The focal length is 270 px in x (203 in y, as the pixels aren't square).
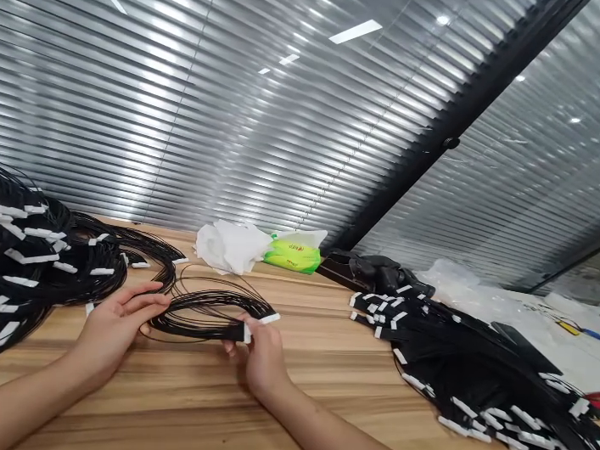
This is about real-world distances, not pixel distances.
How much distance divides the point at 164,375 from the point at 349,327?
35.0cm

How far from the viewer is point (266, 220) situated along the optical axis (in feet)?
20.154

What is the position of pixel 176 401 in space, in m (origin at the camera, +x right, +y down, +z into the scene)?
(-0.125, 0.238, 0.240)

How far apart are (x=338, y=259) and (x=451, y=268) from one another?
47.3cm

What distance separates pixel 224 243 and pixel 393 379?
0.404 metres

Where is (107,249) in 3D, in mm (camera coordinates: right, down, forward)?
(-294, 48, 362)

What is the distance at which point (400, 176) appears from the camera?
70.7 cm

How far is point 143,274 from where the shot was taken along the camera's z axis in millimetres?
394

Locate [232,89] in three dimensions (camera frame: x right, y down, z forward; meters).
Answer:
(-0.621, -1.616, 2.443)

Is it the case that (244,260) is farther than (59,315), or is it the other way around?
(244,260)

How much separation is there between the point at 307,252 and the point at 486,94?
1.813 ft

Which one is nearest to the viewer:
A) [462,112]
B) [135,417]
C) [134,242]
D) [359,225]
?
[135,417]

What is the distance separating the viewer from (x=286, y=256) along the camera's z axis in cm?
60.5

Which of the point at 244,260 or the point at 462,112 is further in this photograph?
the point at 462,112

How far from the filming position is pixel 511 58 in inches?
23.61

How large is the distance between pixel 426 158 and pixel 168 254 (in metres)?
0.631

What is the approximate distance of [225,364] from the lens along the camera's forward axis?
1.017ft

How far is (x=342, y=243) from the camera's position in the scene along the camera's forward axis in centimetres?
82.2

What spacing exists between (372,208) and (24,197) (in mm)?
704

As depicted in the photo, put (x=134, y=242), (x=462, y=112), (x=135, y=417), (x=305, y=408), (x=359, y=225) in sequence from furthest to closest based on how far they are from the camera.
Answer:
(x=359, y=225)
(x=462, y=112)
(x=134, y=242)
(x=305, y=408)
(x=135, y=417)

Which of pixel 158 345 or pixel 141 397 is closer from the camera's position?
pixel 141 397

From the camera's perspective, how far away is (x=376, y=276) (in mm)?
731

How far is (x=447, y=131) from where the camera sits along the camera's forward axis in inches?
26.04
